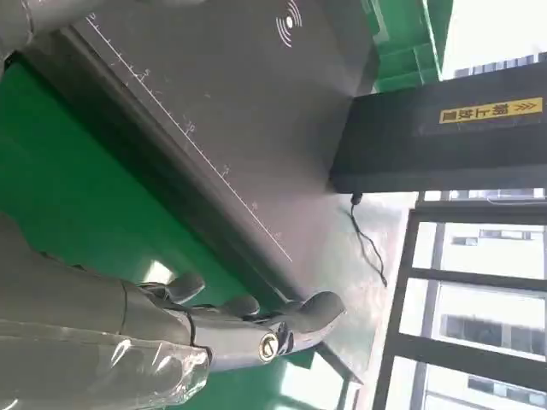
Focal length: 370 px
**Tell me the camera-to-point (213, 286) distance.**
roughly 414 millimeters

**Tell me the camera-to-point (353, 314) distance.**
roughly 627 millimeters

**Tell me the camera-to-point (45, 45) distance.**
roughly 211 millimeters

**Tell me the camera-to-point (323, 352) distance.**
roughly 569 millimeters

